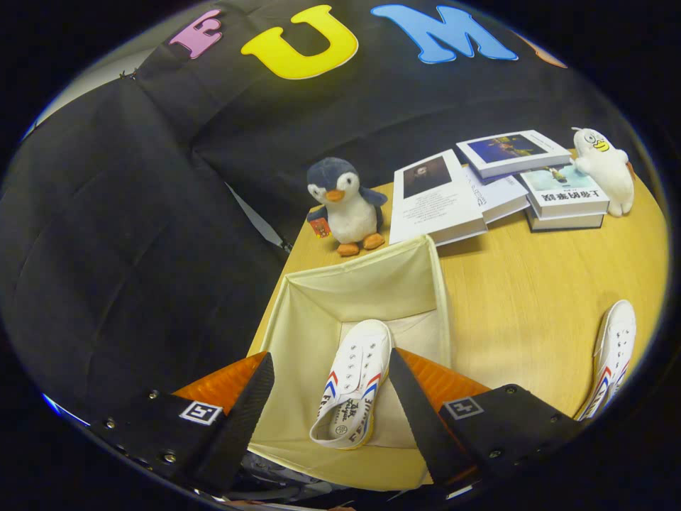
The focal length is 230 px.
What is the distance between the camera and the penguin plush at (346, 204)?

44.4cm

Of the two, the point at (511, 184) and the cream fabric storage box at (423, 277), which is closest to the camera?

the cream fabric storage box at (423, 277)

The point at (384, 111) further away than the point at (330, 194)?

yes

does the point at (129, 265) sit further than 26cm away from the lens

yes

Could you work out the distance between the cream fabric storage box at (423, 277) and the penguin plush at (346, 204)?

24.9cm

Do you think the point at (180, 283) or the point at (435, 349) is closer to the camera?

the point at (435, 349)

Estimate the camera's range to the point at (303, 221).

97.9cm

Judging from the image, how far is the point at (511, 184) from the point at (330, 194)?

33.9cm

